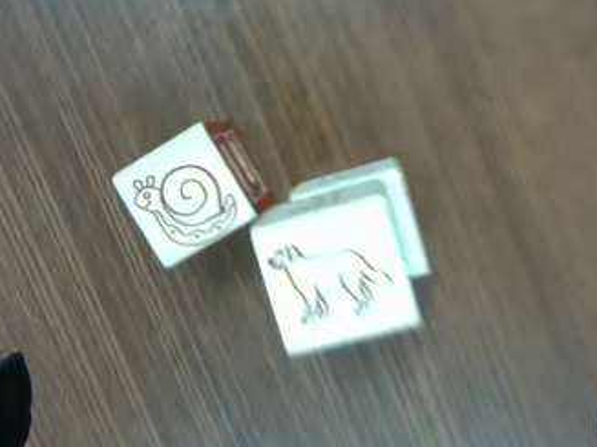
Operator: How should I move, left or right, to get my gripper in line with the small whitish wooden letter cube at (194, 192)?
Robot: left
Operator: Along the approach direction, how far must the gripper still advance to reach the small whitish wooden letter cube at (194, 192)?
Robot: about 7.2 centimetres
